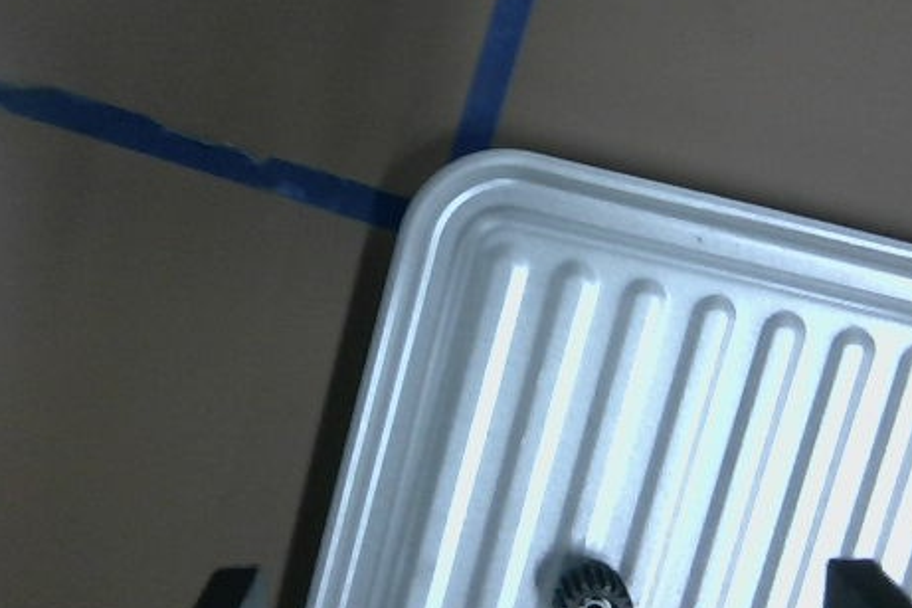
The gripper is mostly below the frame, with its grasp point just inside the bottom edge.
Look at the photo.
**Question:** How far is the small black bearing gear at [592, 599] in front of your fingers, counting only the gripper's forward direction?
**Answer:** Approximately 2.9 inches.

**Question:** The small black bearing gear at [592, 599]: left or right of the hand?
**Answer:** Right.

